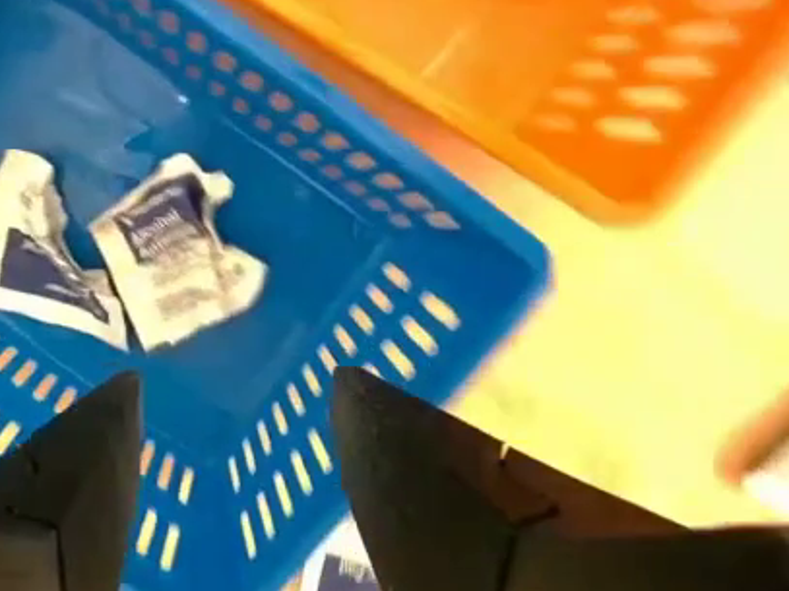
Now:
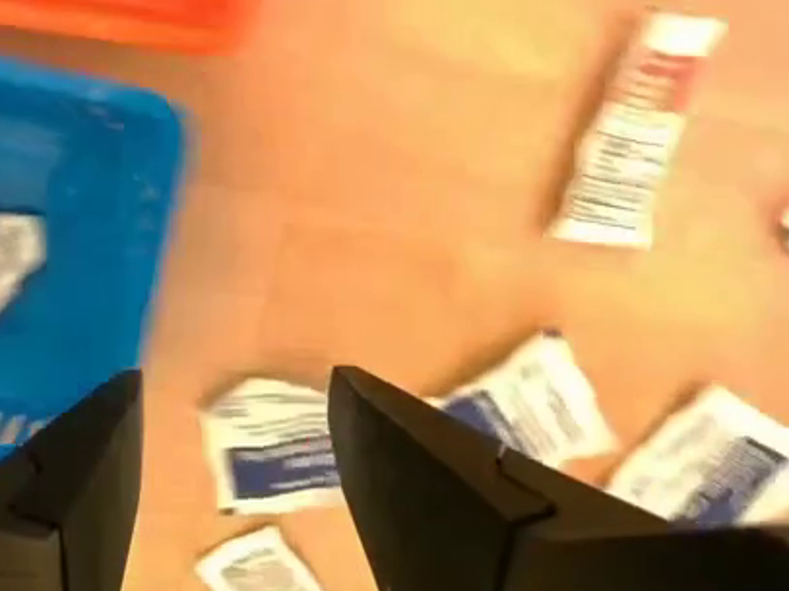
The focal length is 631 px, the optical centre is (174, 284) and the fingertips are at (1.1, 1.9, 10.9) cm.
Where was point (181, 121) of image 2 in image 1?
[547, 272]
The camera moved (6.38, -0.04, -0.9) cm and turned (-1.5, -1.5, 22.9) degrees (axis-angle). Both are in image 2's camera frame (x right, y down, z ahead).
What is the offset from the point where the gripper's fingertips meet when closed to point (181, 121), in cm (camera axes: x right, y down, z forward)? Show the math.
Match in image 1: (547, 272)
Lens distortion: small
With the camera's turn undone = (547, 272) rotated by (1.5, 1.5, -22.9) degrees = (533, 105)
Parallax in x = 533 − 181 = 352 px
Pixels from centre = 533 − 174 = 359 px
Depth = (focal length × move right − pixels from centre × move ahead) ÷ parallax = (631 × 6.38 − 359 × (-0.9)) ÷ 352 = (4025.78 − (-323.1)) ÷ 352 = 4348.88 ÷ 352 = 12.4 cm
Right of the camera = (x − centre x) × depth ÷ focal length = (181 − 174) × 12.4 ÷ 631 = 0.1 cm
Down from the camera = (y − centre y) × depth ÷ focal length = (121 − 284) × 12.4 ÷ 631 = -3.2 cm
From the fingertips = (right, down, depth) − fingertips = (0.1, -3.2, 12.4) − (1.1, 1.9, 10.9) = (-1.0, -5.1, 1.5) cm
Is that point where the fingertips would close? no
